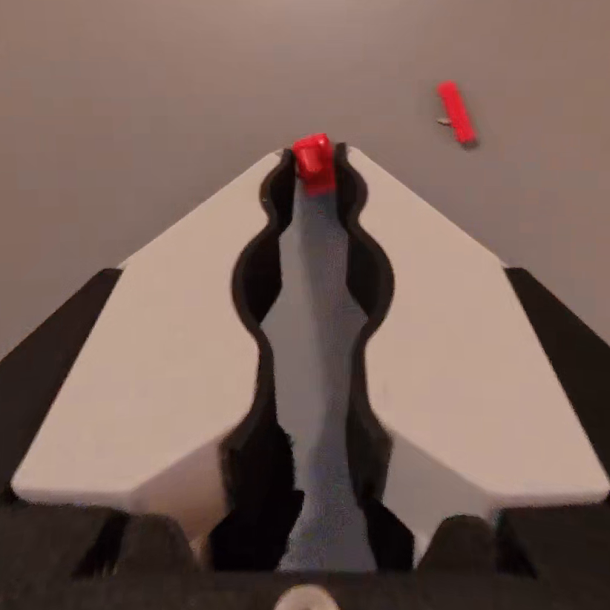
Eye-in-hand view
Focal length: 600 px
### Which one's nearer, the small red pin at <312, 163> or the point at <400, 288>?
The point at <400, 288> sits closer.

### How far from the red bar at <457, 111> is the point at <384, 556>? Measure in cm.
Just about 11.5 centimetres.

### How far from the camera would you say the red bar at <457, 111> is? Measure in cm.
It's roughly 13.8 centimetres from the lens.

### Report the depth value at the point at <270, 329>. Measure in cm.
16.8 centimetres or so.

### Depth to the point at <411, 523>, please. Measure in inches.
About 3.1 inches.

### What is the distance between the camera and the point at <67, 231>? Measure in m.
It's 0.185 metres away.

